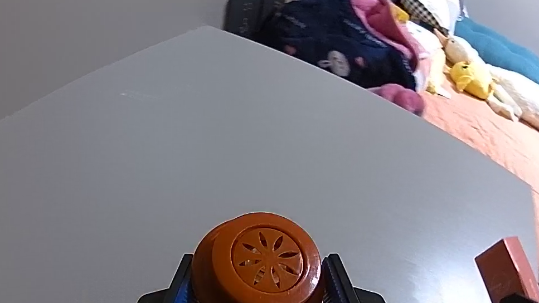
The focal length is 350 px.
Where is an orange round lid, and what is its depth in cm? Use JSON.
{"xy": [256, 267], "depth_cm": 10.2}
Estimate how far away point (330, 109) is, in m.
0.351
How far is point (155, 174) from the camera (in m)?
0.246
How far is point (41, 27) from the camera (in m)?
0.245
